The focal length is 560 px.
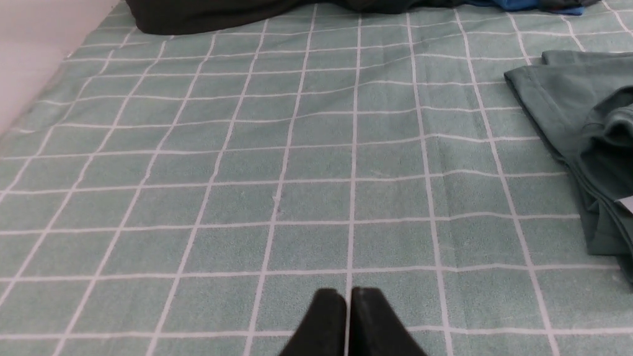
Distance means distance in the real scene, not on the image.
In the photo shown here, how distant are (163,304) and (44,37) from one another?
467 mm

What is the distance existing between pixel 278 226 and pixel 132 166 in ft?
0.430

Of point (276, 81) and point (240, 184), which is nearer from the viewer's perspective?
point (240, 184)

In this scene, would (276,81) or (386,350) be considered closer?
(386,350)

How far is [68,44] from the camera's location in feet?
2.023

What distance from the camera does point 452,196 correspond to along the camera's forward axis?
339mm

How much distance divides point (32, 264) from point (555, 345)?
0.940 ft

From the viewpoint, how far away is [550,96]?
0.411 metres

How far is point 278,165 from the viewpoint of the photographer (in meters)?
0.384

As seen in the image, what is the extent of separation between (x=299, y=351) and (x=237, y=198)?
27.8cm

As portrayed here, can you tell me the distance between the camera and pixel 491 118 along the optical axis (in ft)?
1.324

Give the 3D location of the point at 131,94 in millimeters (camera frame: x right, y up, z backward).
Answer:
(-158, 71, -486)

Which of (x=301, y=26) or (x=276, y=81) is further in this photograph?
(x=301, y=26)

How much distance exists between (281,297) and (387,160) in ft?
0.427

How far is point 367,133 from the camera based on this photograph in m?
0.404

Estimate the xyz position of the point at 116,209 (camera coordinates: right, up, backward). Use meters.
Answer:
(-0.128, -0.020, -0.366)

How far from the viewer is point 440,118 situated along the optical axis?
410 millimetres

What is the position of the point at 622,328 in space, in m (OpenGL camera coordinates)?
(0.142, -0.070, -0.255)

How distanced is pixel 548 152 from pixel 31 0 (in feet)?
2.239

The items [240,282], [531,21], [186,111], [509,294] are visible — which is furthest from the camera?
[531,21]

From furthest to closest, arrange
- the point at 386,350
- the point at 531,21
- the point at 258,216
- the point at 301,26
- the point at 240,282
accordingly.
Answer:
the point at 301,26 > the point at 531,21 > the point at 258,216 > the point at 240,282 > the point at 386,350

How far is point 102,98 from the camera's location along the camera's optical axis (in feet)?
1.591

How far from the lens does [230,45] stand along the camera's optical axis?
55.0cm
